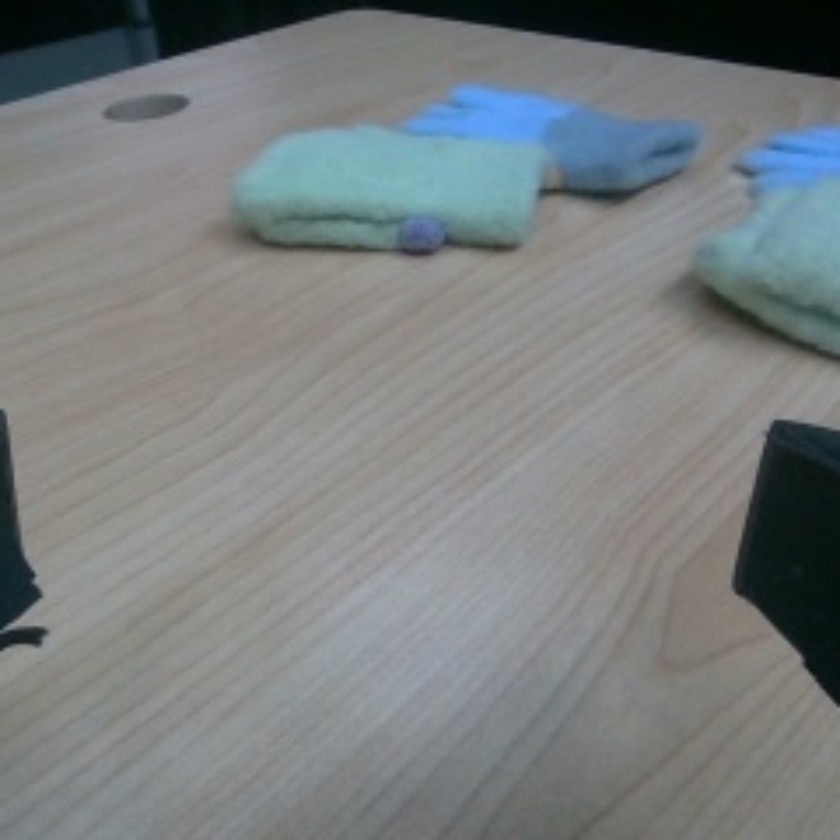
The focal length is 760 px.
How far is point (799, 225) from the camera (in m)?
0.212
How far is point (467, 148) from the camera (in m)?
0.294
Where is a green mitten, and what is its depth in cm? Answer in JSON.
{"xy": [348, 187], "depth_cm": 27.4}
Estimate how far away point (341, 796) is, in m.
0.127
